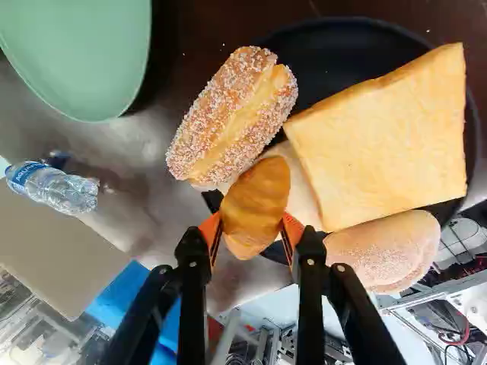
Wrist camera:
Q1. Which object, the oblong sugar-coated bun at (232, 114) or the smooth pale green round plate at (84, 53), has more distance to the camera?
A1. smooth pale green round plate

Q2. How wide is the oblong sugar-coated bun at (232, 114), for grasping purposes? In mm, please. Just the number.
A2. 58

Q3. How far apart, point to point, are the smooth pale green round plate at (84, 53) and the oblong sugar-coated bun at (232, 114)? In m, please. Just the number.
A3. 0.209

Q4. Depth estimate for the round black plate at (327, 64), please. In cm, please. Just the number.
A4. 14.0

